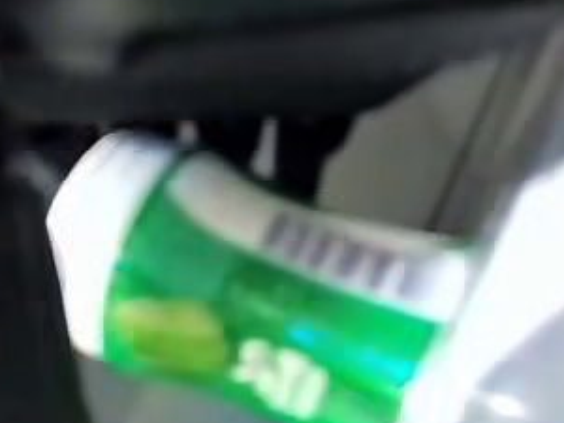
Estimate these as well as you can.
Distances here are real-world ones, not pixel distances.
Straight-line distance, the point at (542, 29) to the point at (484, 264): forty-three millimetres.
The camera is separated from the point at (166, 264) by one hundred ten millimetres.
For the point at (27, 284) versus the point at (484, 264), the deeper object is the point at (484, 264).
